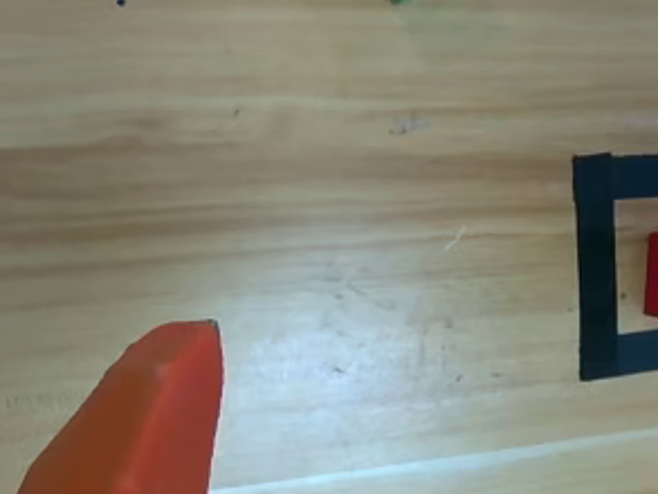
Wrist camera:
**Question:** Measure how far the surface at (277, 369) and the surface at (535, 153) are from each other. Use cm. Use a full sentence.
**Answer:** The distance from the surface at (277, 369) to the surface at (535, 153) is 14.7 cm.

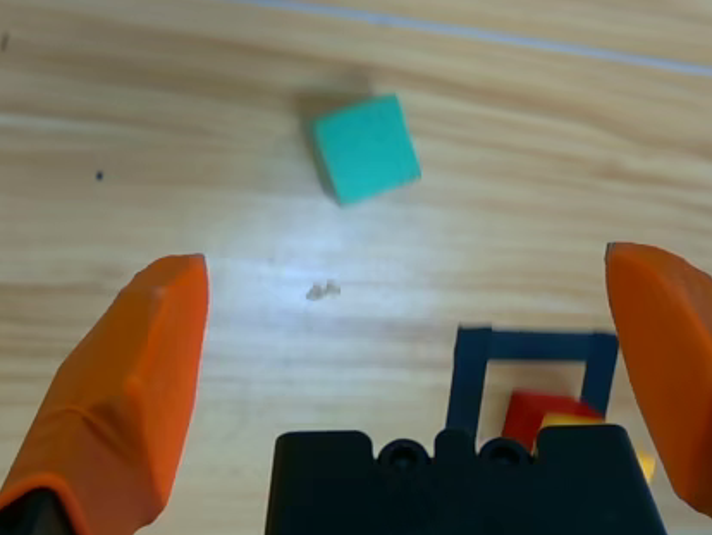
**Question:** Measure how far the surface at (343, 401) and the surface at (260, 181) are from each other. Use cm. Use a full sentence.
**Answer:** The distance from the surface at (343, 401) to the surface at (260, 181) is 12.6 cm.

